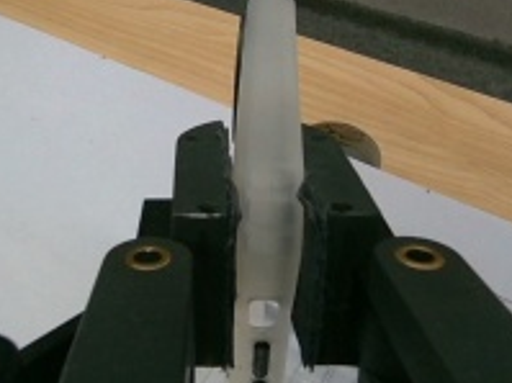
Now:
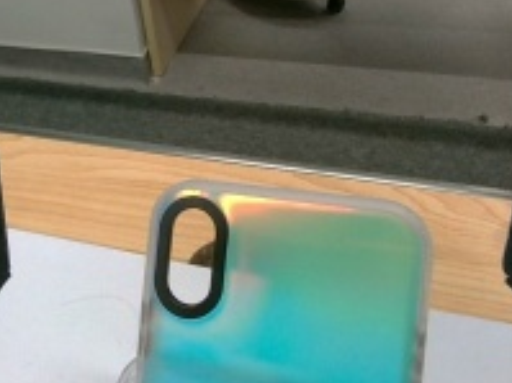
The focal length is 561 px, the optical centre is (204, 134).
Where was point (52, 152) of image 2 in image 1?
[186, 12]
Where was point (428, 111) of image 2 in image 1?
out of view
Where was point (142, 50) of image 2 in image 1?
out of view
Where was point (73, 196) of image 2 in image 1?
[198, 55]
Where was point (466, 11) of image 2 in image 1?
out of view
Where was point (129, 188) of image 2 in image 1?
hidden
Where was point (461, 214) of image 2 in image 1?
out of view
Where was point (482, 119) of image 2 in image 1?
out of view
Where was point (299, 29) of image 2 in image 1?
out of view
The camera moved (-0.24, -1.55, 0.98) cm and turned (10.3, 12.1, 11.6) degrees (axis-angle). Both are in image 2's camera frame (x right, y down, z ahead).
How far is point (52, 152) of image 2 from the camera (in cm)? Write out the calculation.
Match in image 1: (186, 12)
Lens distortion: small
Corrected for the turn = (186, 12) rotated by (-10.3, -12.1, -11.6) degrees = (52, 130)
Disparity in y = 130 - 152 = -22 px
Pixels from centre = 130 - 134 = -4 px
Depth = (focal length * move down - pixels from centre * move ahead) / disparity = (561 * (-1.55) - (-4) * 0.98) / (-22) = (-869.55 - (-3.92)) / (-22) = -865.63 / (-22) = 39.3 cm
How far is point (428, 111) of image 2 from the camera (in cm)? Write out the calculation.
Match in image 1: out of view, so can't triangulate
Depth by eye: about 136.6 cm
